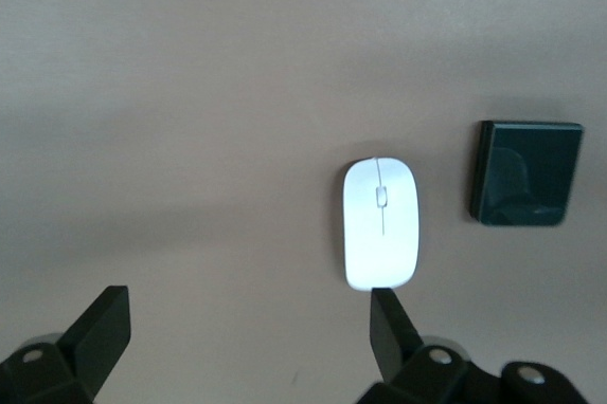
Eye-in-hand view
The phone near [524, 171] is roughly 7.7 cm across.
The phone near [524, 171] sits 31.7 cm from the camera.
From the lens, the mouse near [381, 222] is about 31.0 cm away.
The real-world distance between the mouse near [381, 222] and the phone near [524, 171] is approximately 12.0 cm.
